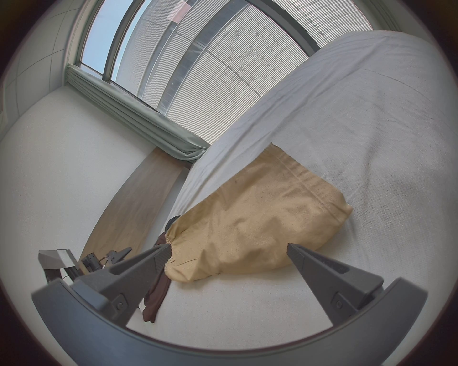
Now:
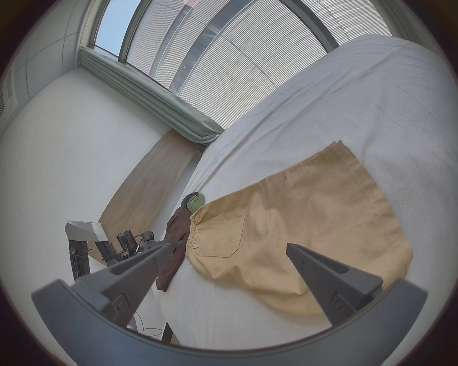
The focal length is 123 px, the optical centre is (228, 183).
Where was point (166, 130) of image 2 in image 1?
[151, 149]
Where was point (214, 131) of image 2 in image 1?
[200, 147]
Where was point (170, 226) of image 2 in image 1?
hidden
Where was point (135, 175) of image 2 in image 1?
[119, 197]
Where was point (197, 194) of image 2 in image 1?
[180, 218]
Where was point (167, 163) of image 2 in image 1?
[153, 183]
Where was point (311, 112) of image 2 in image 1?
[295, 119]
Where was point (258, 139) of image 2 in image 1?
[239, 155]
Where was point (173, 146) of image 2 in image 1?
[159, 165]
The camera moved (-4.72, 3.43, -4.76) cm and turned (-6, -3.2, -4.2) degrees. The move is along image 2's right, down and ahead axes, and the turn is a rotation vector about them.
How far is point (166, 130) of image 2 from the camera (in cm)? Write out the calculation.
In image 1: (151, 149)
Lens distortion: too large to triangulate
Depth by eye ≈ 125.1 cm
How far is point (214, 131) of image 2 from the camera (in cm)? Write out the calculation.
In image 1: (200, 147)
Lens distortion: small
Without the rotation = (200, 147) rotated by (6, 3.2, 4.2) degrees = (209, 131)
Parallax in x = 209 − 214 = -5 px, too small to triangulate
Depth by eye ≈ 128.9 cm
